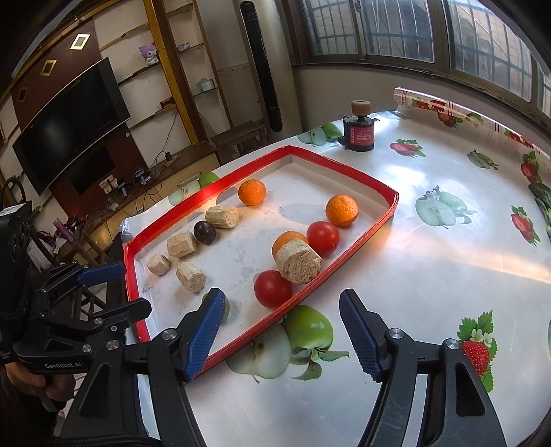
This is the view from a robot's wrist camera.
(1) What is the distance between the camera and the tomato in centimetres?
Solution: 16
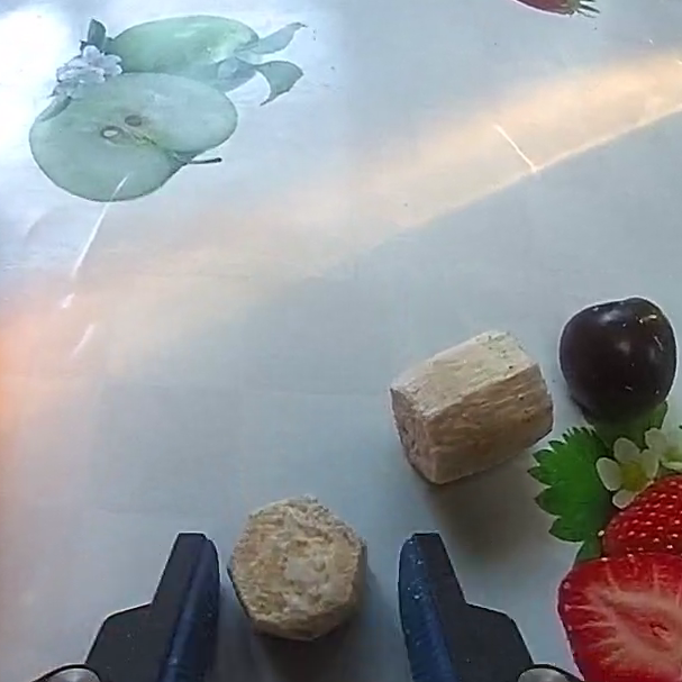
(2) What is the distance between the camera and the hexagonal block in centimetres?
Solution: 11
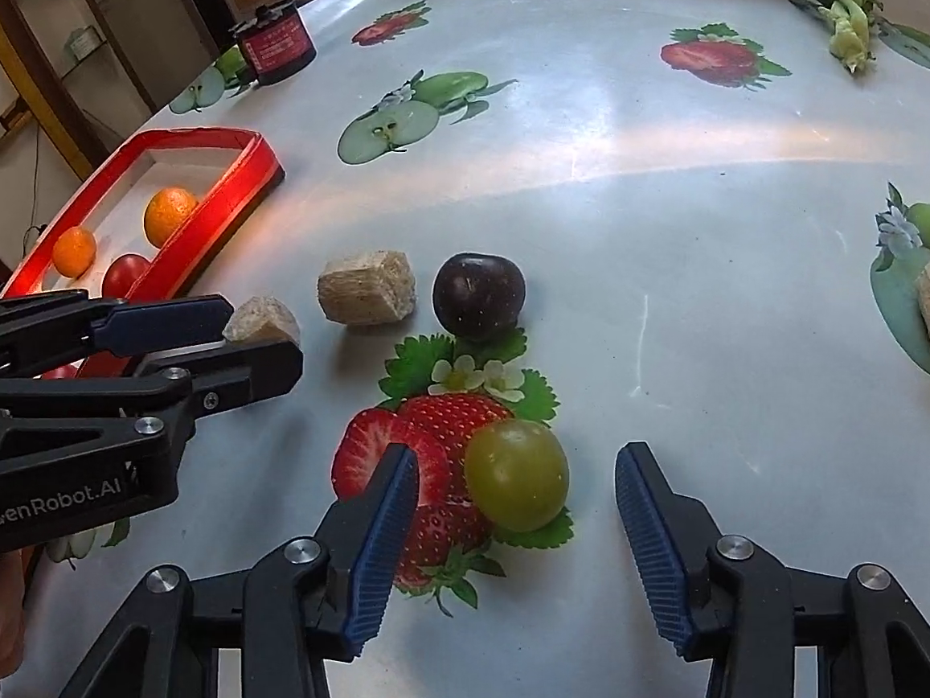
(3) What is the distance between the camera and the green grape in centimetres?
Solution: 11
